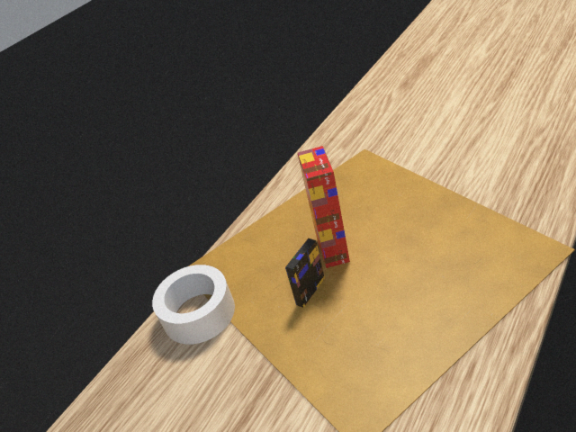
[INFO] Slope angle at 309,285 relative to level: 90°
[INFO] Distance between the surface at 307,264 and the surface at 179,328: 20 centimetres
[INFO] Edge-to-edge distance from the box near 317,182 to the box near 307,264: 2 centimetres
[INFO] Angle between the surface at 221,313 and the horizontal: 90°
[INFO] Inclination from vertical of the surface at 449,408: 90°
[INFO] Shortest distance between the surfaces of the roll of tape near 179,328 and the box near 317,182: 15 centimetres
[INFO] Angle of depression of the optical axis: 40°
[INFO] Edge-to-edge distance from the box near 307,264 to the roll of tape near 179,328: 9 centimetres
